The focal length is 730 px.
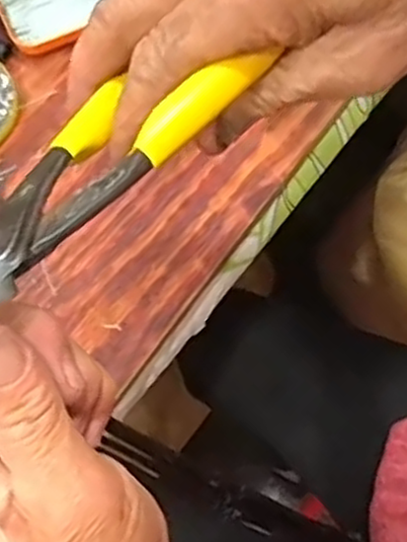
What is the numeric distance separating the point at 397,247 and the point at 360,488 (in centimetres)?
26.7

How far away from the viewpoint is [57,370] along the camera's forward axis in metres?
0.23

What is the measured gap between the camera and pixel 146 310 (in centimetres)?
47.1

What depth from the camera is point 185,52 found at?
215 millimetres

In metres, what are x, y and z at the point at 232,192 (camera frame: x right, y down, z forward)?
(0.020, -0.053, 0.495)

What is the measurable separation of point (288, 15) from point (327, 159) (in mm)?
332

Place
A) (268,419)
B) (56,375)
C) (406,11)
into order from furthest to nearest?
(268,419), (56,375), (406,11)

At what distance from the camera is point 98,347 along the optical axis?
47.1 cm

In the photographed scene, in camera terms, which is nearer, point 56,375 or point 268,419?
point 56,375

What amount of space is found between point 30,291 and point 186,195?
0.392 feet

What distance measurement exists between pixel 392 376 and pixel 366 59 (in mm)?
477

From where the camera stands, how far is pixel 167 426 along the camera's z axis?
3.662ft

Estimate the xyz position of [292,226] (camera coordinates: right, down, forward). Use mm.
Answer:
(140, -69, 1126)

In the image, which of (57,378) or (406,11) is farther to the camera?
(57,378)

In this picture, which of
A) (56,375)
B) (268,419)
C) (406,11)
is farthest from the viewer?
(268,419)

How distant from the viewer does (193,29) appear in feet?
0.69

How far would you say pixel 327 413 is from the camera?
655 millimetres

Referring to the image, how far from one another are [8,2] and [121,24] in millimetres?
332

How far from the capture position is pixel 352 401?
64.9cm

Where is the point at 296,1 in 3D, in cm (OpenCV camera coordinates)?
(2.6, -7.4, 20.1)

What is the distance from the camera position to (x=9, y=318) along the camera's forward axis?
0.744ft

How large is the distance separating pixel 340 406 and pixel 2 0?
0.43 metres
